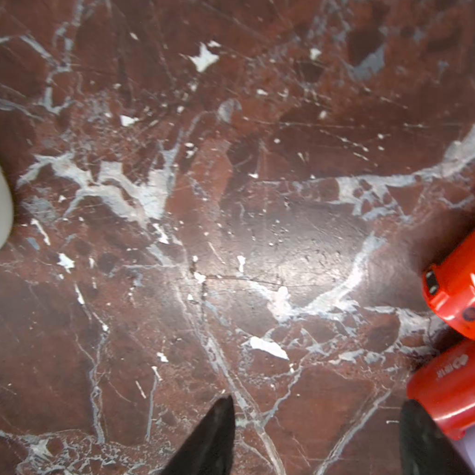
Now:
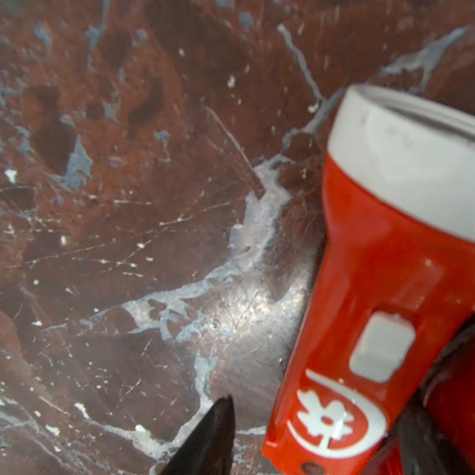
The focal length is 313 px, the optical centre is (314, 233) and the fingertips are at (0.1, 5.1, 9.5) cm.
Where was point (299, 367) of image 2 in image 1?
out of view
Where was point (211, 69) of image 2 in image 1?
out of view
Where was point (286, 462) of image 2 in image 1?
[450, 308]
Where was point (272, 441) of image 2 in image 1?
[446, 292]
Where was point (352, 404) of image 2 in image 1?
out of view
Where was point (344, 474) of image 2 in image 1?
out of view
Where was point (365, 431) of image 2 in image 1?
out of view
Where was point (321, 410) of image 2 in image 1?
out of view
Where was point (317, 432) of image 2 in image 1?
out of view
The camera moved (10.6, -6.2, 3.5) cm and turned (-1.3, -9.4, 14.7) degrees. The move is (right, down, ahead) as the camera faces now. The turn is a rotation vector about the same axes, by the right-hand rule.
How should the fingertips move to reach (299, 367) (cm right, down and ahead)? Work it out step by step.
Same point in image 1: out of view, so can't triangulate
Depth by eye ≈ 8.8 cm
Right of the camera ≈ -0.4 cm
Down from the camera ≈ 3.5 cm
Offset = (right, down, depth) - fingertips = (-0.4, 3.5, 8.8) - (0.1, 5.1, 9.5) = (-0.5, -1.6, -0.7) cm
Between the fingers? maybe
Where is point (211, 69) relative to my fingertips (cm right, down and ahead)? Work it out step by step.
Same point in image 1: out of view, so can't triangulate
Depth by eye ≈ 8.6 cm
Right of the camera ≈ -2.8 cm
Down from the camera ≈ -4.2 cm
Offset = (right, down, depth) - fingertips = (-2.8, -4.2, 8.6) - (0.1, 5.1, 9.5) = (-2.9, -9.3, -0.9) cm
Between the fingers? no
